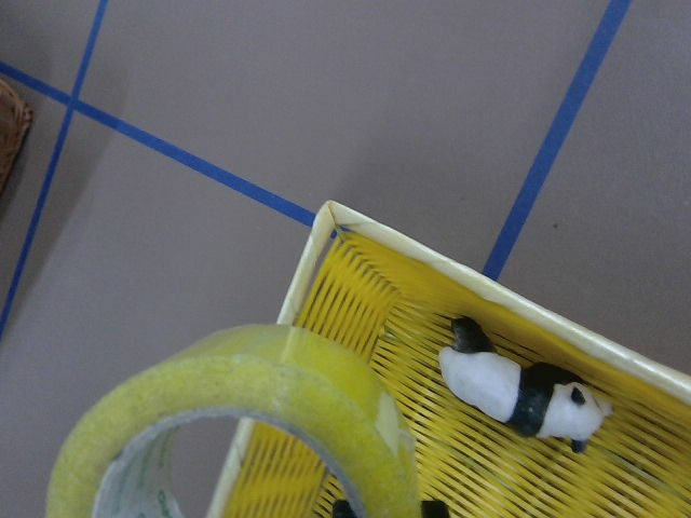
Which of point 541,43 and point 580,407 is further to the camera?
point 541,43

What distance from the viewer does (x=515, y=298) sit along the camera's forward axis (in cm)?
21.3

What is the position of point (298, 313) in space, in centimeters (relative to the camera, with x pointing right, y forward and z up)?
(-2.4, 24.9, -2.8)

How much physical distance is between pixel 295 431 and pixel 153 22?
17.34 inches

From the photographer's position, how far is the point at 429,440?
32.0cm

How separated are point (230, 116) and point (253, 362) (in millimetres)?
324

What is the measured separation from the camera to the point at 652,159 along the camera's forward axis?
0.279 meters

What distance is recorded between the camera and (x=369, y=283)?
0.954 ft

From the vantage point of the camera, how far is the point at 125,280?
1.482ft

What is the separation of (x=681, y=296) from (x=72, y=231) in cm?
49.7

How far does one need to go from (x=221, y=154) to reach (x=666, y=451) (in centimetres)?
36.2

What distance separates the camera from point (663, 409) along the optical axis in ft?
0.814

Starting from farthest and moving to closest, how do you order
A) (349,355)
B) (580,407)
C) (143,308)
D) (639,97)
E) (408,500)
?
(143,308), (639,97), (580,407), (349,355), (408,500)

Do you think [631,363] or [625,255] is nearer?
[631,363]

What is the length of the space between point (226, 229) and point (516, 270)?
22.7cm

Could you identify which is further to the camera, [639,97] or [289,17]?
[289,17]

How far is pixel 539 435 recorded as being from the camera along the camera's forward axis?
0.857 ft

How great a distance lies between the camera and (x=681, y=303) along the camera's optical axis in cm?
27.1

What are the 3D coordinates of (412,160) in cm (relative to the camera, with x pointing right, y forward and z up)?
(4.6, 33.9, 6.6)

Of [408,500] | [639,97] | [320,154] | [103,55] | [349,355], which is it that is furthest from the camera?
[103,55]

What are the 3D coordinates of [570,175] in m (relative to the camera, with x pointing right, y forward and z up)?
(0.134, 0.297, 0.049)

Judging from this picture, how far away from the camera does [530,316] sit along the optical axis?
0.710 feet

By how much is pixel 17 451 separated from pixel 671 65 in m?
0.654
